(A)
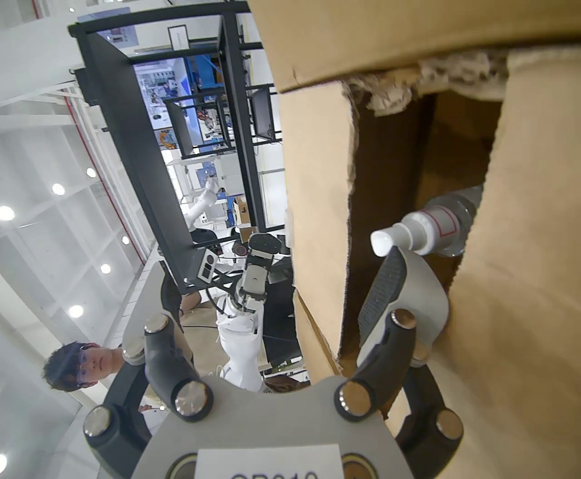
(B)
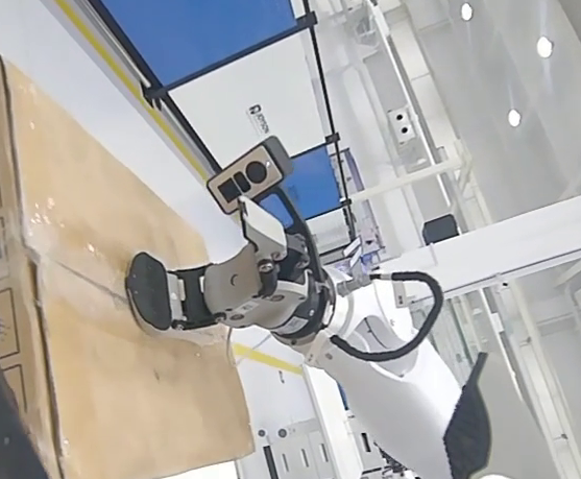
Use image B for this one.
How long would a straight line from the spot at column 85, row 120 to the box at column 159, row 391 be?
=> About 216.4 cm.
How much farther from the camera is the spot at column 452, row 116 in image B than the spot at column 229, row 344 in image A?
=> 645.5 cm.
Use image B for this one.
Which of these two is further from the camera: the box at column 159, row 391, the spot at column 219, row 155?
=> The spot at column 219, row 155.
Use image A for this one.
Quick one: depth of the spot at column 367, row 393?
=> About 5.7 cm.
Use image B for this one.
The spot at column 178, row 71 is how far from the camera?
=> About 315.5 cm.
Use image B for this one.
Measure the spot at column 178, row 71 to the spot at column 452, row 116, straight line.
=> About 470.9 cm.
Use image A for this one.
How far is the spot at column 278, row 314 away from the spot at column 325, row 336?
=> About 69.8 cm.
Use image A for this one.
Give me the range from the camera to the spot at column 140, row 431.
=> About 6.4 cm.
